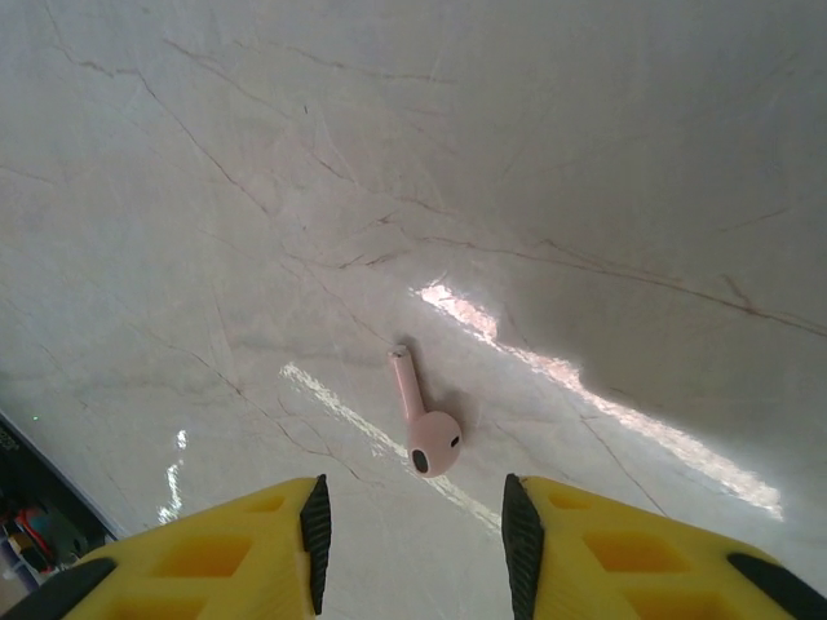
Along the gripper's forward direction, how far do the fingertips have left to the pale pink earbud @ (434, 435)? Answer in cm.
The pale pink earbud @ (434, 435) is 2.8 cm ahead.
